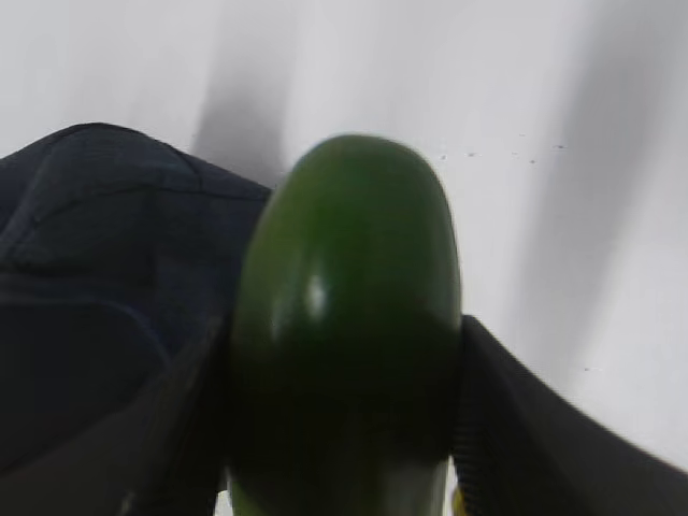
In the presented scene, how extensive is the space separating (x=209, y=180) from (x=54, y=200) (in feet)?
0.321

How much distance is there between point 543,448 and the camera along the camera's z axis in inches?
2.74

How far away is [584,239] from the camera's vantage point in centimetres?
28.9

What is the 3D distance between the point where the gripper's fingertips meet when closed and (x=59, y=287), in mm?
190

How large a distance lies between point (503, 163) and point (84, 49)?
16.85 inches

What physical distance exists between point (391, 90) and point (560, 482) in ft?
1.025

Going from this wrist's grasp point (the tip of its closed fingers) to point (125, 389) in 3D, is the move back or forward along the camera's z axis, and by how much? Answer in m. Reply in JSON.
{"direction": "forward", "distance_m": 0.141}

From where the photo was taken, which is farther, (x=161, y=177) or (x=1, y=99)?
(x=1, y=99)

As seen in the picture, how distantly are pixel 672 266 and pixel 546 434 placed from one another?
239 millimetres

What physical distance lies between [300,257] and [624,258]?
24.9cm

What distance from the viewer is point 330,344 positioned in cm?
8.2

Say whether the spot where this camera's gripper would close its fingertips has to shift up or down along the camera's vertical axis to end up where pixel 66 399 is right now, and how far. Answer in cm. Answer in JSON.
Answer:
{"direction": "down", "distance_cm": 4.9}

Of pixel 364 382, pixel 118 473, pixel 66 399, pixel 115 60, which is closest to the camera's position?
pixel 118 473

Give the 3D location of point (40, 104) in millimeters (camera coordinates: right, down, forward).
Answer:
(-319, -139, 554)

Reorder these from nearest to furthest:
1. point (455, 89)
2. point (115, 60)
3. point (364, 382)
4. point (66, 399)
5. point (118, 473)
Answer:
point (118, 473) < point (364, 382) < point (66, 399) < point (455, 89) < point (115, 60)

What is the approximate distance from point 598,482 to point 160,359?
25.3cm

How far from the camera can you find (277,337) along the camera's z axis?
8.5 cm

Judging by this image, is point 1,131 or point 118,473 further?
point 1,131

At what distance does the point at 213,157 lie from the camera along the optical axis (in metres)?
0.430

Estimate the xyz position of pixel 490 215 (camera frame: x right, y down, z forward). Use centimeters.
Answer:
(8.6, -1.4, 31.5)

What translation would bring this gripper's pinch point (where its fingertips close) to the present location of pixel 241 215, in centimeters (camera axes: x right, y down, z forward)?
(-6.9, -4.1, 23.0)

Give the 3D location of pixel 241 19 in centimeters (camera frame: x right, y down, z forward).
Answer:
(-8.2, -17.1, 41.5)

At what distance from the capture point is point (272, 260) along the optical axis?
0.087m

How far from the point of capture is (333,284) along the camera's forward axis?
82mm

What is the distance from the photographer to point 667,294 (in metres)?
0.270

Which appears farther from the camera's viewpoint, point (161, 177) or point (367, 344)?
point (161, 177)

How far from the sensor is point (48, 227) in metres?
0.257
